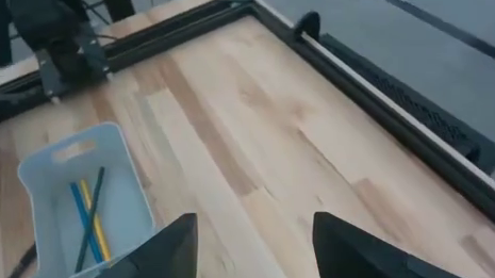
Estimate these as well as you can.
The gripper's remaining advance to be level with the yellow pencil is 35.8 cm.
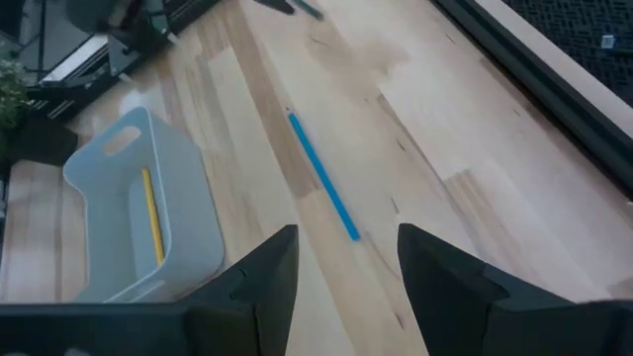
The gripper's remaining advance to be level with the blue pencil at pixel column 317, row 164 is 21.7 cm.
